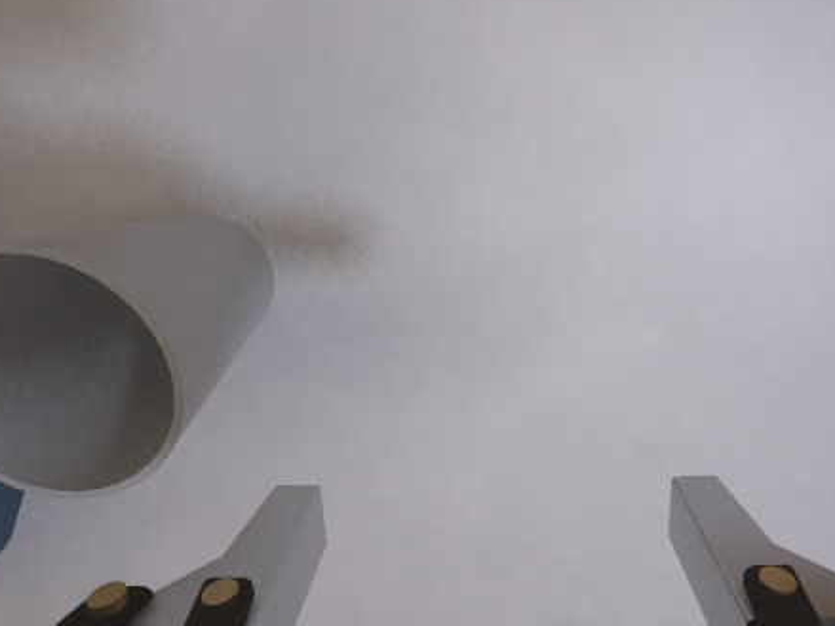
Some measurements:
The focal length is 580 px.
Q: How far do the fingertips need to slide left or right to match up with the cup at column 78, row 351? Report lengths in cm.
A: 16.5 centimeters left
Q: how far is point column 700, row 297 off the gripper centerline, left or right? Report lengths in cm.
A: 10.0 centimeters right
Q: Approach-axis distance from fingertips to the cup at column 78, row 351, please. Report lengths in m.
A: About 0.124 meters
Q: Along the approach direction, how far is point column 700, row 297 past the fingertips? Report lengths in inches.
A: About 6.7 inches
